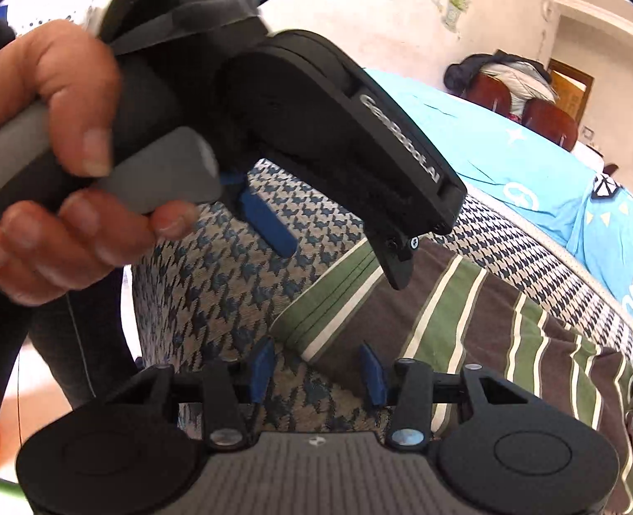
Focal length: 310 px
* **the point at (405, 83) distance to camera:** 67 centimetres
* **the point at (167, 200) depth value:** 10 centimetres
* **camera range to the point at (474, 206):** 45 centimetres
* **the point at (391, 115) depth (from camera):** 9 centimetres
